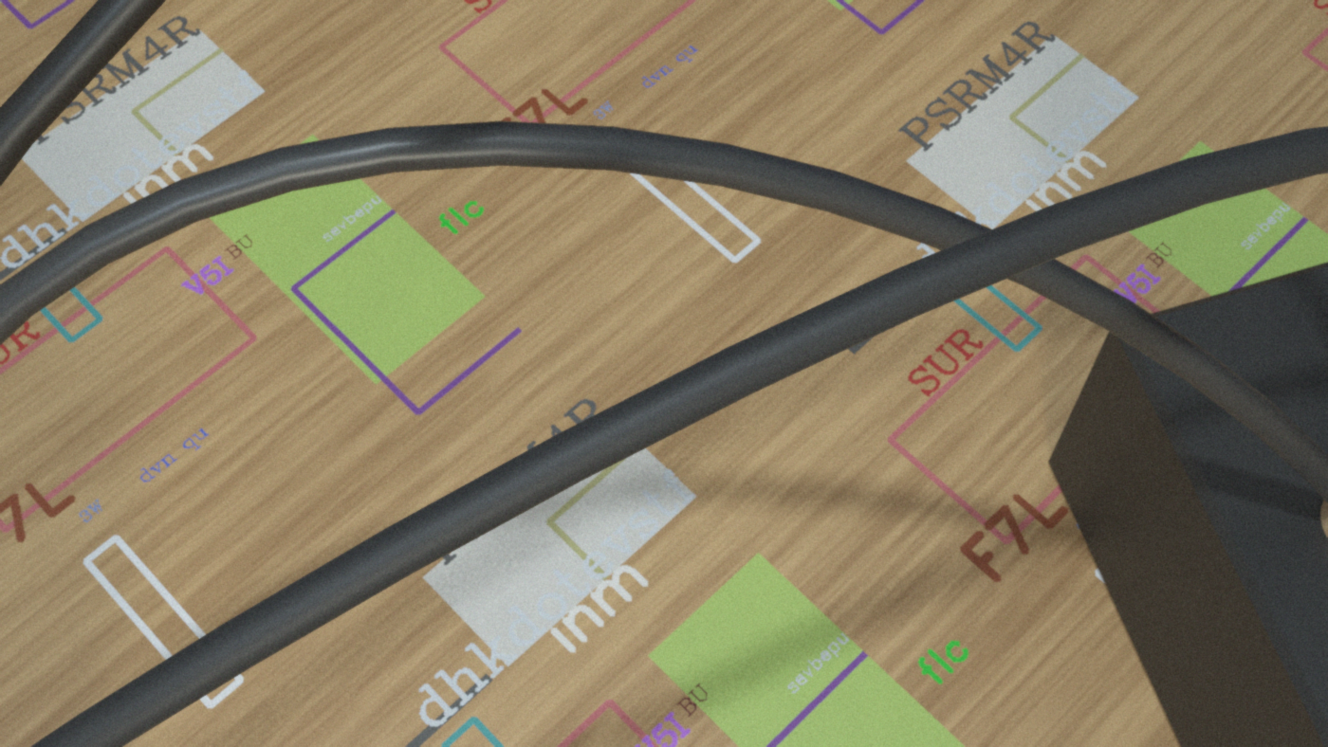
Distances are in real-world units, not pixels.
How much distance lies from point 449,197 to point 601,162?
241 mm

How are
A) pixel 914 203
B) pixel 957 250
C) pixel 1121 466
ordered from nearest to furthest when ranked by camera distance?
pixel 957 250, pixel 914 203, pixel 1121 466

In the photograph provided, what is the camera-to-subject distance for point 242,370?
449 millimetres

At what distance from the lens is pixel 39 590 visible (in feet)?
1.381

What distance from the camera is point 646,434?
0.205 m

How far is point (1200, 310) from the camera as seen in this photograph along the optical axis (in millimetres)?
367

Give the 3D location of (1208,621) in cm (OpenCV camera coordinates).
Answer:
(11.7, 5.3, 36.1)

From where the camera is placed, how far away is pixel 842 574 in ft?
1.379

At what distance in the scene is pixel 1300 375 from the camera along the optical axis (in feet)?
1.179

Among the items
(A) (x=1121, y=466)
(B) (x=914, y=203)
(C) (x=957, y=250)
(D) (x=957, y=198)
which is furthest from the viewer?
(D) (x=957, y=198)

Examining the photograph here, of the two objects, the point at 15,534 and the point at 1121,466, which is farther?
the point at 15,534

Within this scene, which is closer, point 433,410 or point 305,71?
point 433,410

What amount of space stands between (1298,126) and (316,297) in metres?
0.282

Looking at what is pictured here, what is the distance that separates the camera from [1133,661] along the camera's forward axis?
1.343ft

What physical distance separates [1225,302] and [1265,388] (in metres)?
0.022

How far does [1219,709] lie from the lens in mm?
369

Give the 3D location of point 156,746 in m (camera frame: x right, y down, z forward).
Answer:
(-0.121, 0.089, 0.402)

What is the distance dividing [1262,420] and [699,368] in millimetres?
143

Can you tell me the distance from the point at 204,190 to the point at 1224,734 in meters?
0.255

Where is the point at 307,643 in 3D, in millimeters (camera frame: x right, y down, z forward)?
(-88, 66, 414)

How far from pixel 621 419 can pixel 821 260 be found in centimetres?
26.6

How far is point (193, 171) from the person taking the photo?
1.571 ft
